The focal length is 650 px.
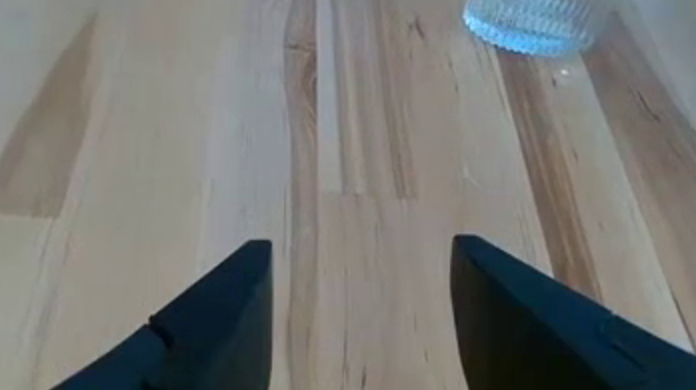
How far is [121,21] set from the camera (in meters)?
0.29

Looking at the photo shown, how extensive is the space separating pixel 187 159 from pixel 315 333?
0.09 m

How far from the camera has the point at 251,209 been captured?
0.24 metres

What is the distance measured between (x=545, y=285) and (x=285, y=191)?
17.1cm

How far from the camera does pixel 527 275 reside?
0.09m

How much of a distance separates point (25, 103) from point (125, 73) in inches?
1.69

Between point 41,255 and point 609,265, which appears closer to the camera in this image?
point 41,255

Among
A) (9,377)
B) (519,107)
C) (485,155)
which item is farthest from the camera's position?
(519,107)

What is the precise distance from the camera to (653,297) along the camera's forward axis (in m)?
0.25

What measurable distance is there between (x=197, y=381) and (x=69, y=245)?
18.2 centimetres

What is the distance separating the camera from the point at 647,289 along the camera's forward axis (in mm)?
251

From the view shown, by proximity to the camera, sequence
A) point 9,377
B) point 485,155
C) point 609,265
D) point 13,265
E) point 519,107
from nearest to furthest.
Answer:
1. point 9,377
2. point 13,265
3. point 609,265
4. point 485,155
5. point 519,107

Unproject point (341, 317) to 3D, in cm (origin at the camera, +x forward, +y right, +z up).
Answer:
(22.5, -0.3, -4.1)

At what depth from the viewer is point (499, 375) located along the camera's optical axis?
8.7 centimetres

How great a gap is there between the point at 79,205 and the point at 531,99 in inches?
7.93

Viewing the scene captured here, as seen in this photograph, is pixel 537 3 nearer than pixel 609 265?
No

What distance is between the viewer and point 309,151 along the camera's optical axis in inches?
10.42

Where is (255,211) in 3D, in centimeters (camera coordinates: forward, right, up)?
(24.4, -3.5, -0.6)

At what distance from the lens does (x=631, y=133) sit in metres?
0.30

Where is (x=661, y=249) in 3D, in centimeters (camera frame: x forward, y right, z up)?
(26.3, 12.2, -2.1)

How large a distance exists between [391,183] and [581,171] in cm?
8.4

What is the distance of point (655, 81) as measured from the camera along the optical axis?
0.32 m
